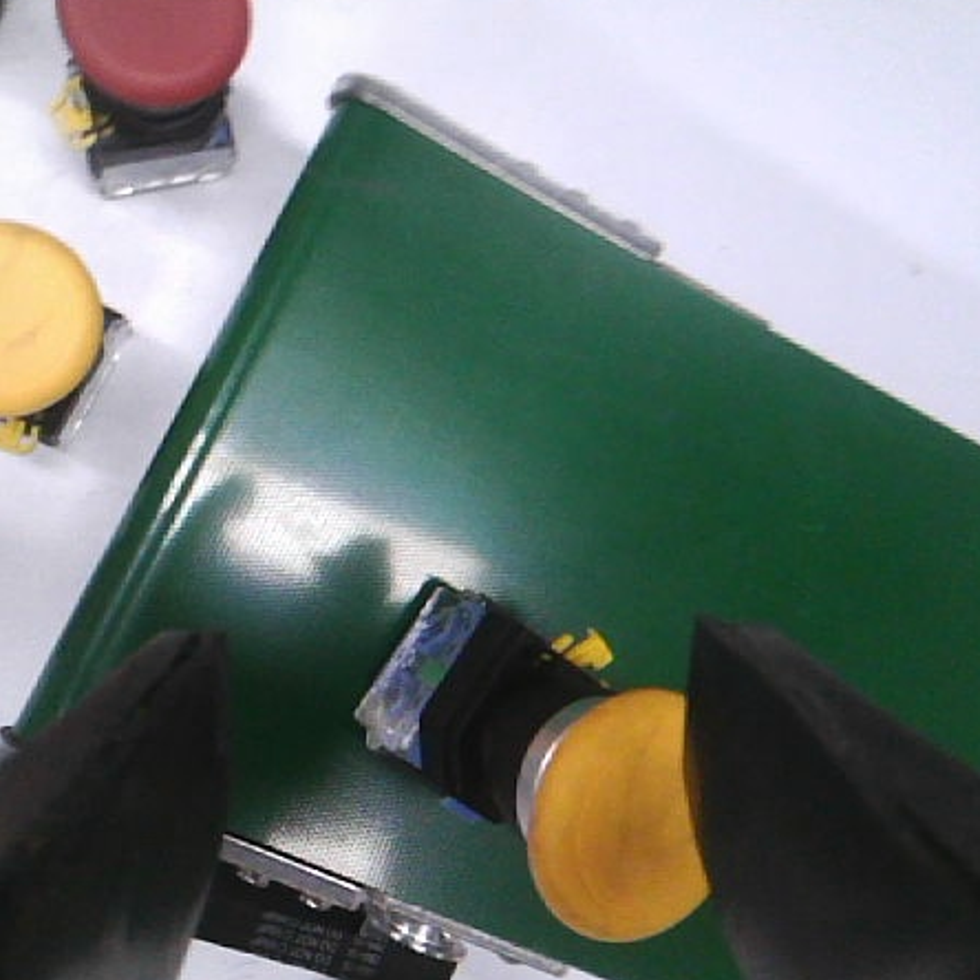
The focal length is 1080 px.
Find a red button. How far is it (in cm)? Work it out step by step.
Pixel: (160, 34)
Edges: (65, 38), (248, 38)
Span in pixels = 248 - 65 = 183 px
Actual span ≈ 3.6 cm
Depth = focal length * actual span / span in pixels = 1080 * 3.6 / 183 = 21.2 cm
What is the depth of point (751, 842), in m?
0.106
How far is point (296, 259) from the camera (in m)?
0.232
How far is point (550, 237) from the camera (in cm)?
24.2
